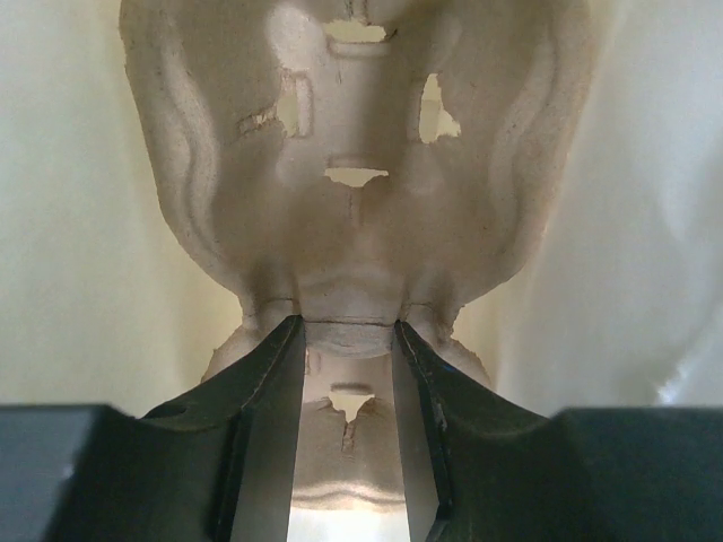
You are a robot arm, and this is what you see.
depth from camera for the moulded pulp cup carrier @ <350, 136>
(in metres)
approximately 0.145 metres

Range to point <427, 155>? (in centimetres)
approximately 14.4 centimetres

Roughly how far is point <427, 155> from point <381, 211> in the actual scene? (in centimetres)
approximately 2.4 centimetres

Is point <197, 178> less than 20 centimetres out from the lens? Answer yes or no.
yes

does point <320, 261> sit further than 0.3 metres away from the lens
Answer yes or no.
no

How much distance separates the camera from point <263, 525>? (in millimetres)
approximately 82 millimetres

